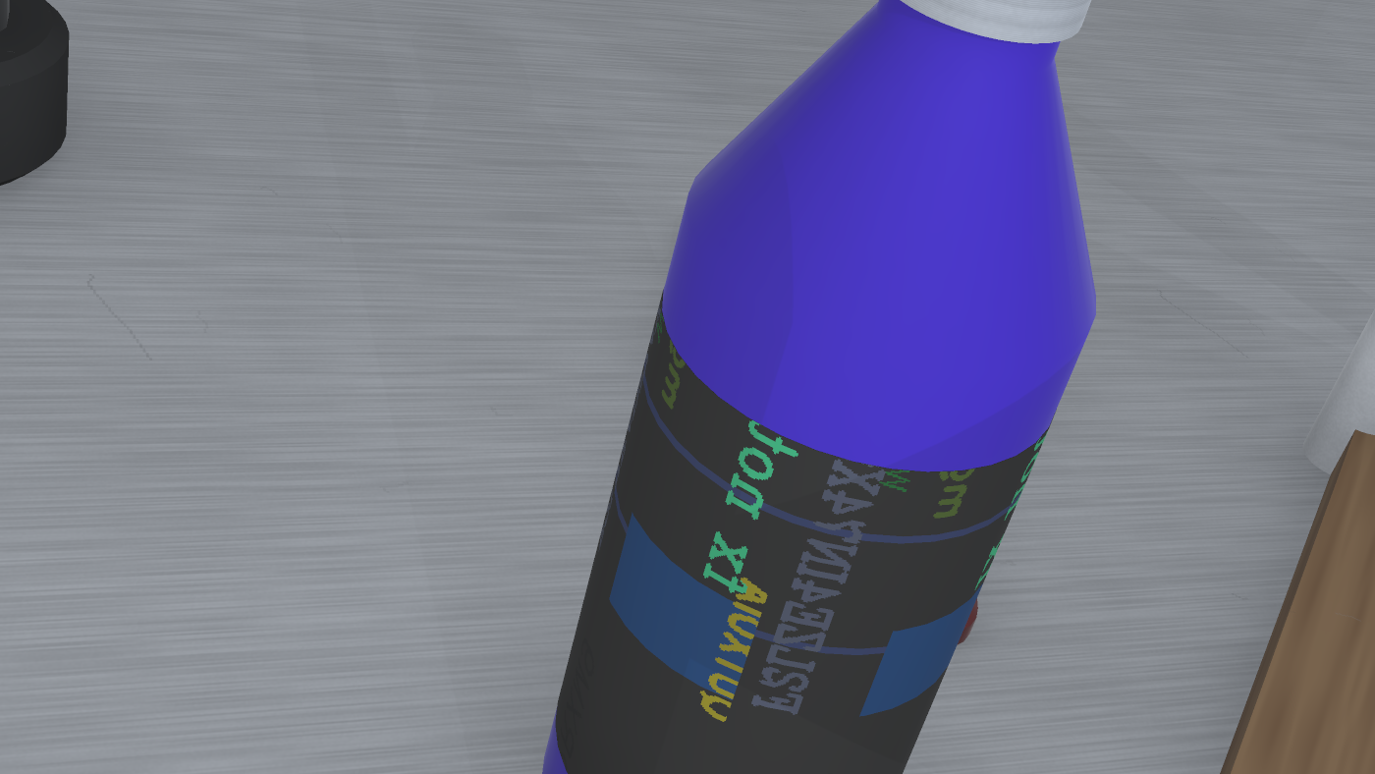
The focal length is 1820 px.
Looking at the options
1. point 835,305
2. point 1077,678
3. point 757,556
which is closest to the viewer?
point 835,305

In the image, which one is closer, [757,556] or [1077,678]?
[757,556]

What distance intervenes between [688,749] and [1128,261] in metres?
0.313

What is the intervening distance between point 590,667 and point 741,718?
33mm

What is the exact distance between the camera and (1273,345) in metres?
0.542

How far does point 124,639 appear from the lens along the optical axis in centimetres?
34.9

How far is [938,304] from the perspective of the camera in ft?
0.823

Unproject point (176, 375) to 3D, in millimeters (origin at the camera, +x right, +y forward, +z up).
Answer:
(-117, 416, 3)

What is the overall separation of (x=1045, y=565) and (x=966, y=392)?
18.6 centimetres

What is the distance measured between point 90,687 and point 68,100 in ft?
0.724

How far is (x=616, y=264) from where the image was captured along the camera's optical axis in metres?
0.496

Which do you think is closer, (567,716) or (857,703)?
(857,703)

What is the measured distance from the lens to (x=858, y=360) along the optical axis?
0.828 feet

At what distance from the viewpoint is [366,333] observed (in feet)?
1.462

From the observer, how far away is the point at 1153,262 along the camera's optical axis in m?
0.567

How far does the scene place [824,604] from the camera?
27.8 centimetres

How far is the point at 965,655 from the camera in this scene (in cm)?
39.9

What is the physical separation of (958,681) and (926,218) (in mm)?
169

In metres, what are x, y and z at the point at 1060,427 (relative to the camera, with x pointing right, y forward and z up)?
(0.098, 0.480, -0.011)

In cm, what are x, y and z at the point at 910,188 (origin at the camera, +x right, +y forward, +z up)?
(3.0, 24.9, 2.7)

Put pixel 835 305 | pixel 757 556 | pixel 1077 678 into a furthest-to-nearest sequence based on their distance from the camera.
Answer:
1. pixel 1077 678
2. pixel 757 556
3. pixel 835 305

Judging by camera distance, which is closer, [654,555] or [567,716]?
[654,555]
